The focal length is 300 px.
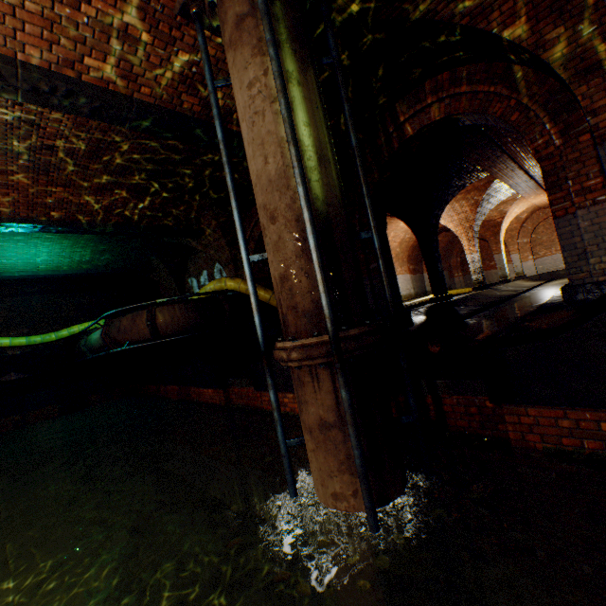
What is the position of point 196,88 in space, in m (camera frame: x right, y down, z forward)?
(-1.65, -3.31, 4.68)

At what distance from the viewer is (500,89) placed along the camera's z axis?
501cm

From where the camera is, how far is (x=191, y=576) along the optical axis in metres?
7.56

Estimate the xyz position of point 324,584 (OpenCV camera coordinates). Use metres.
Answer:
(0.42, 5.55, 5.97)

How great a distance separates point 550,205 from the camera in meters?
4.86

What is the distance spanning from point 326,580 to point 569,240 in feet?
24.9

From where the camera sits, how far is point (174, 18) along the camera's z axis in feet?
12.3

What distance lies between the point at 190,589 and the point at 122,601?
1883 millimetres

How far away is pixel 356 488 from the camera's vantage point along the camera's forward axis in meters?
2.91

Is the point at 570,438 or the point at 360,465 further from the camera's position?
the point at 570,438

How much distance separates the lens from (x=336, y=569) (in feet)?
10.2

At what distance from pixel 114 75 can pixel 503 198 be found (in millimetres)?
16562

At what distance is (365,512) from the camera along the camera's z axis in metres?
2.63

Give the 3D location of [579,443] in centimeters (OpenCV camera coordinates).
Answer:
(288, 147, 316)

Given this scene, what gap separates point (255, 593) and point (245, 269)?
722 centimetres

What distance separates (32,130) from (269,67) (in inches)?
180

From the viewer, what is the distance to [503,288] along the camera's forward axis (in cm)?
1532

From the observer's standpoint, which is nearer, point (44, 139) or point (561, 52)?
point (561, 52)

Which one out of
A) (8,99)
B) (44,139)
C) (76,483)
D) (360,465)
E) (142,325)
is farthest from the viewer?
(76,483)

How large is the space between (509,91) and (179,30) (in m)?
5.06

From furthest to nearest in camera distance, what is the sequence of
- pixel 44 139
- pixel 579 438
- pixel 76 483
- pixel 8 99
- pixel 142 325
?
pixel 76 483, pixel 142 325, pixel 44 139, pixel 8 99, pixel 579 438

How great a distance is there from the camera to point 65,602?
805 centimetres

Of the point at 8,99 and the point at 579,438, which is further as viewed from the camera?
the point at 8,99
